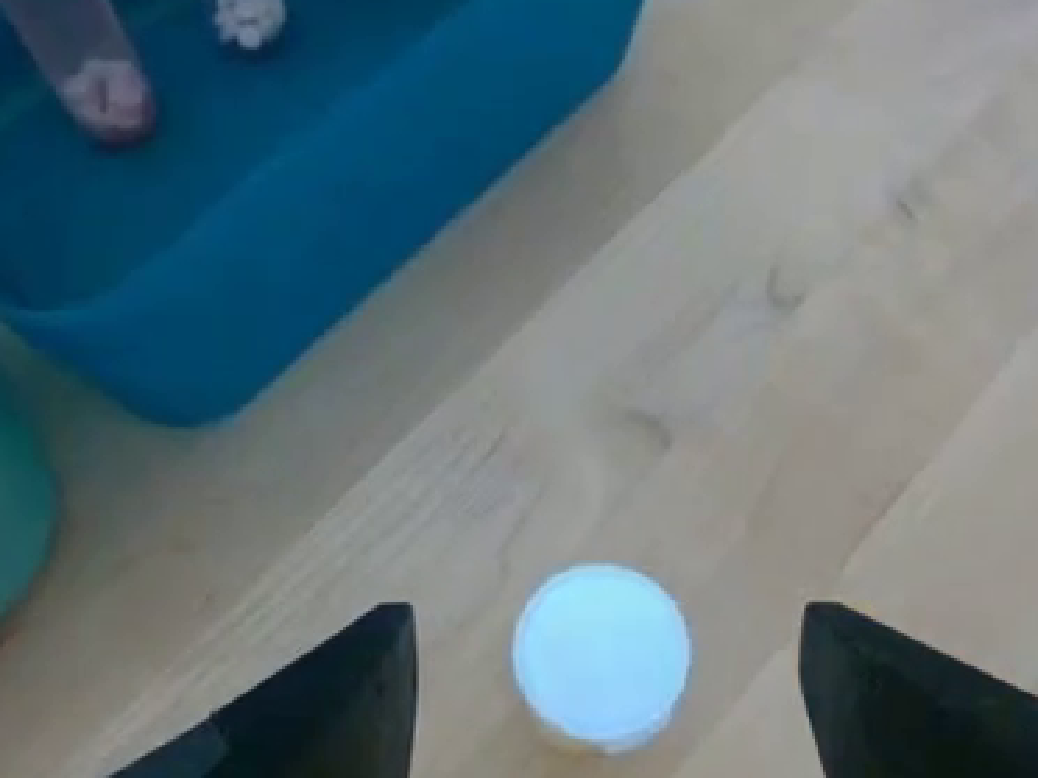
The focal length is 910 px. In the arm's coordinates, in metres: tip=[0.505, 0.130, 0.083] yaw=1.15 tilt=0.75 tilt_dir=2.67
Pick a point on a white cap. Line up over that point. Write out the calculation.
White cap: at (601, 645)
Going straight down, the gripper lands at: (594, 684)
Gap right in the picture ≈ 0.002 m
Gap up in the picture ≈ 0.006 m
Picture right, in the arm's axes = (cos(yaw), sin(yaw)) = (cos(1.15), sin(1.15)) = (0.408, 0.913)
Picture up, in the arm's axes = (-sin(yaw), cos(yaw)) = (-0.913, 0.408)
Move = gap right × picture right + gap up × picture up = 0.002 × (0.408, 0.913) + 0.006 × (-0.913, 0.408) = (-0.005, 0.004) m
Goal = tip + move = (0.505, 0.130) + (-0.005, 0.004) = (0.500, 0.134) m
Length of the move = √((-0.005)² + 0.004²) = 0.006 m
Lined up already (within 0.02 m)? 0.006 < 0.02, so yes
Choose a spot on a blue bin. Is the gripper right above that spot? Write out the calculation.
Blue bin: at (174, 255)
Going straight down, the gripper lands at: (594, 684)
Gap right in the picture ≈ -0.069 m
Gap up in the picture ≈ 0.071 m
Picture right, in the arm's axes = (cos(yaw), sin(yaw)) = (cos(1.15), sin(1.15)) = (0.408, 0.913)
Picture up, in the arm's axes = (-sin(yaw), cos(yaw)) = (-0.913, 0.408)
Move = gap right × picture right + gap up × picture up = -0.069 × (0.408, 0.913) + 0.071 × (-0.913, 0.408) = (-0.093, -0.034) m
Goal = tip + move = (0.505, 0.130) + (-0.093, -0.034) = (0.412, 0.096) m
Length of the move = √((-0.093)² + (-0.034)²) = 0.099 m
Lined up (within 0.02 m)? 0.099 ≥ 0.02, so no
